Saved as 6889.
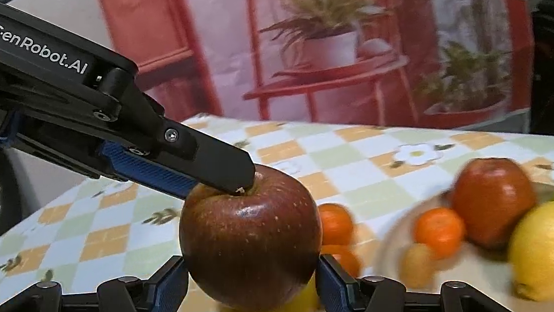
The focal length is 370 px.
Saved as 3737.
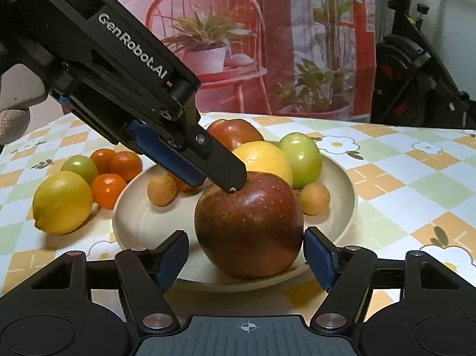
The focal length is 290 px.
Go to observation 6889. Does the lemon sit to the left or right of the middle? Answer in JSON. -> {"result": "right"}
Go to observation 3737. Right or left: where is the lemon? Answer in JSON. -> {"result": "left"}
